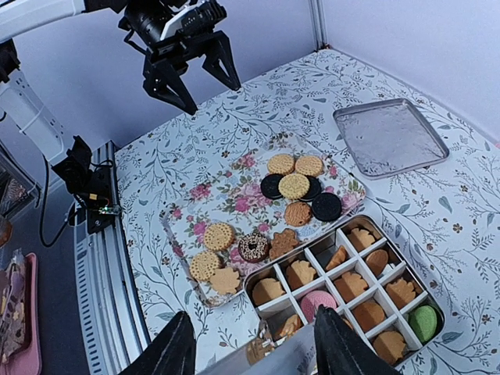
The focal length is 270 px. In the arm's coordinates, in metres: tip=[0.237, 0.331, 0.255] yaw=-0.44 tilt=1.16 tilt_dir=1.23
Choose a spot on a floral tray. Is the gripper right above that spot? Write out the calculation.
Floral tray: at (230, 198)
Going straight down, the gripper lands at: (301, 356)
Error right in the image ≈ -0.093 m
Error up in the image ≈ 0.256 m
Image right, in the arm's axes = (cos(yaw), sin(yaw)) = (cos(-0.44), sin(-0.44)) = (0.905, -0.426)
Image up, in the arm's axes = (-sin(yaw), cos(yaw)) = (0.426, 0.905)
Move = error right × image right + error up × image up = -0.093 × (0.905, -0.426) + 0.256 × (0.426, 0.905) = (0.025, 0.271) m
Goal = tip + move = (0.237, 0.331) + (0.025, 0.271) = (0.262, 0.602) m
Length of the move = √(0.025² + 0.271²) = 0.272 m
Lined up (within 0.02 m)? 0.272 ≥ 0.02, so no
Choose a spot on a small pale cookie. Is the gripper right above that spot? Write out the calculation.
Small pale cookie: at (294, 185)
Going straight down, the gripper lands at: (301, 356)
Error right in the image ≈ 0.018 m, ignoring height (the point only appears left of the landing spot because of the viewpoint)
Error up in the image ≈ 0.243 m
Image right, in the arm's axes = (cos(yaw), sin(yaw)) = (cos(-0.44), sin(-0.44)) = (0.905, -0.426)
Image up, in the arm's axes = (-sin(yaw), cos(yaw)) = (0.426, 0.905)
Move = error right × image right + error up × image up = 0.018 × (0.905, -0.426) + 0.243 × (0.426, 0.905) = (0.120, 0.212) m
Goal = tip + move = (0.237, 0.331) + (0.120, 0.212) = (0.357, 0.543) m
Length of the move = √(0.120² + 0.212²) = 0.244 m
Lined up (within 0.02 m)? 0.244 ≥ 0.02, so no
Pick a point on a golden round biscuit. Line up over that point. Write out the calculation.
Golden round biscuit: at (219, 234)
Going straight down, the gripper lands at: (301, 356)
Error right in the image ≈ -0.103 m
Error up in the image ≈ 0.182 m
Image right, in the arm's axes = (cos(yaw), sin(yaw)) = (cos(-0.44), sin(-0.44)) = (0.905, -0.426)
Image up, in the arm's axes = (-sin(yaw), cos(yaw)) = (0.426, 0.905)
Move = error right × image right + error up × image up = -0.103 × (0.905, -0.426) + 0.182 × (0.426, 0.905) = (-0.016, 0.209) m
Goal = tip + move = (0.237, 0.331) + (-0.016, 0.209) = (0.221, 0.540) m
Length of the move = √((-0.016)² + 0.209²) = 0.210 m
Lined up before moving (within 0.02 m)? 0.210 ≥ 0.02, so no
